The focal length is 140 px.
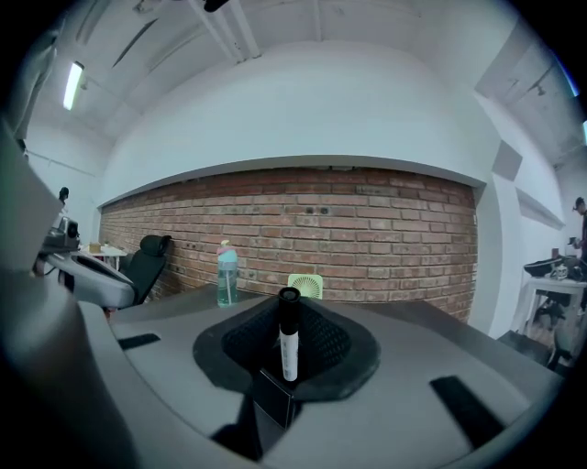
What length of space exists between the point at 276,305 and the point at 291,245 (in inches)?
23.08

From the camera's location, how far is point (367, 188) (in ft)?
2.096

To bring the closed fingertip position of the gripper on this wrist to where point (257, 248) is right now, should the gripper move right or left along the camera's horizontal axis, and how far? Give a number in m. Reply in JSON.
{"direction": "left", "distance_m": 0.175}

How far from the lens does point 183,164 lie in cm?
72.7

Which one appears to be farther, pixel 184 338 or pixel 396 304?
pixel 396 304

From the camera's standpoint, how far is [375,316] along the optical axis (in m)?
0.446

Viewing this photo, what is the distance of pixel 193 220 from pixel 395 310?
1.240m

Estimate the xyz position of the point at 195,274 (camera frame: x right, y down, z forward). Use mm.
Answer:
(-627, 284, 782)

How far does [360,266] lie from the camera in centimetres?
61.3

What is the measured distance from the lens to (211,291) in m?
0.627

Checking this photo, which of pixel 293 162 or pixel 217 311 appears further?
pixel 293 162

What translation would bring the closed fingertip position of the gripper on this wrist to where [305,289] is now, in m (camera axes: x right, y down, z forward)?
(0.061, 0.171, 0.395)

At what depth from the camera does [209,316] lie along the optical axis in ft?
1.340

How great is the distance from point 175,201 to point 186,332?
98.9 centimetres

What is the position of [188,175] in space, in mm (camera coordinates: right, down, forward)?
(-681, -369, 757)

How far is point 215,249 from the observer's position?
76.6 centimetres

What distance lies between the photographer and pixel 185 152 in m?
0.741

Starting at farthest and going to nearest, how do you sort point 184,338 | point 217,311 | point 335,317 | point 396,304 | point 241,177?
point 241,177, point 396,304, point 217,311, point 184,338, point 335,317

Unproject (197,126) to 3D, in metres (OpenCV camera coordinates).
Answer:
(-0.687, -0.765, 0.754)

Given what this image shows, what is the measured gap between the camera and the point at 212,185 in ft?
2.680

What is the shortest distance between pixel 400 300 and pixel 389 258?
0.235 meters

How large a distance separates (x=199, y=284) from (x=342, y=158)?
108.9 centimetres

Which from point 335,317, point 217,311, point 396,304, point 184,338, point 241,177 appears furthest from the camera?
point 241,177

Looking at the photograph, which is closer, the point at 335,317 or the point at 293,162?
the point at 335,317

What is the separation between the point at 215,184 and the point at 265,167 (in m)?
0.382

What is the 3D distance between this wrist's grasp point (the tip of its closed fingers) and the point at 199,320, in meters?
0.478

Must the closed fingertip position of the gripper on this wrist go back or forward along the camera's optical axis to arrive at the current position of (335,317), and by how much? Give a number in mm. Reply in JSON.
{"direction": "back", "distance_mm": 31}
